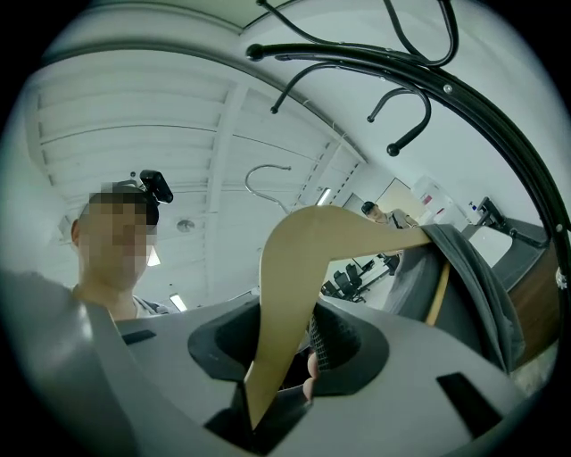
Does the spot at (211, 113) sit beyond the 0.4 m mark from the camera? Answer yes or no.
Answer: Yes
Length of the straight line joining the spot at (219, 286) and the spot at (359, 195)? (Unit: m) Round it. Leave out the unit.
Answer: 4.8
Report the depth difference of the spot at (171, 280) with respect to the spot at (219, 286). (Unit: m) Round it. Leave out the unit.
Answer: -1.4
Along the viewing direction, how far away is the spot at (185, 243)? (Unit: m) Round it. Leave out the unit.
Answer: 1.8
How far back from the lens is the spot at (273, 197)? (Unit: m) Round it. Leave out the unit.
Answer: 2.4
